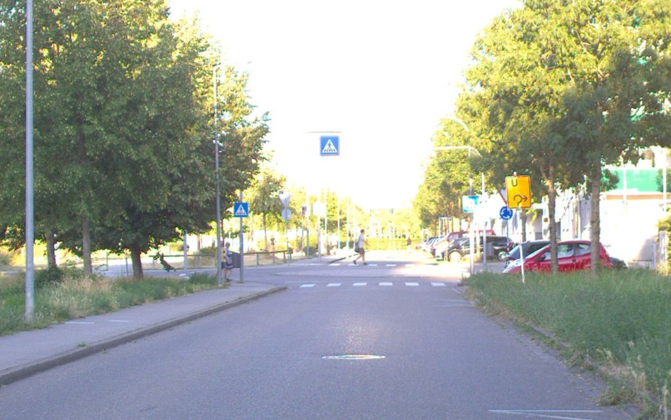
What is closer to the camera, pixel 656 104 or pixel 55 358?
pixel 55 358

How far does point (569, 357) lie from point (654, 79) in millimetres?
17905

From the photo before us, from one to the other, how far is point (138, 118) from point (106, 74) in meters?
2.24

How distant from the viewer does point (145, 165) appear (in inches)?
1739

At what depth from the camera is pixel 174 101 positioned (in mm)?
43937

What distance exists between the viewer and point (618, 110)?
42973 mm

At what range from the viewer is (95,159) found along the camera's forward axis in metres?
45.0

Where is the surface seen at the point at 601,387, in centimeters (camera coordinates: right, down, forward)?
(261, 173, 1856)

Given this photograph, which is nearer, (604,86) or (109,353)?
(109,353)

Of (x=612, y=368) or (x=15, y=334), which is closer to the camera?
(x=612, y=368)

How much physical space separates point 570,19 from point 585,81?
10.7 ft

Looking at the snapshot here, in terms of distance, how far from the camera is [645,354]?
684 inches

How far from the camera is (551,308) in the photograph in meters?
28.8

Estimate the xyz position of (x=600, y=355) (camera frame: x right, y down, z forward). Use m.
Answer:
(2.92, 1.59, 20.79)

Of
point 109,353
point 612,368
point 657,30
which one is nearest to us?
point 612,368

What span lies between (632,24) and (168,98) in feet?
35.8

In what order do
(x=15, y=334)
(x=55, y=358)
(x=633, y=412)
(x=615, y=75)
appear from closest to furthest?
(x=633, y=412), (x=55, y=358), (x=15, y=334), (x=615, y=75)

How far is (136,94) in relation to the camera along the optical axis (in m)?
43.8

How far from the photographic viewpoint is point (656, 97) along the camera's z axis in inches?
1595

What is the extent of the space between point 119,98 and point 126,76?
0.96 meters

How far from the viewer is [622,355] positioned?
18.7m

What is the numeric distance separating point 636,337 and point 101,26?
2623 cm

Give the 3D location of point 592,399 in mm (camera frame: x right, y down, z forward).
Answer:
(2341, 1708, 17183)
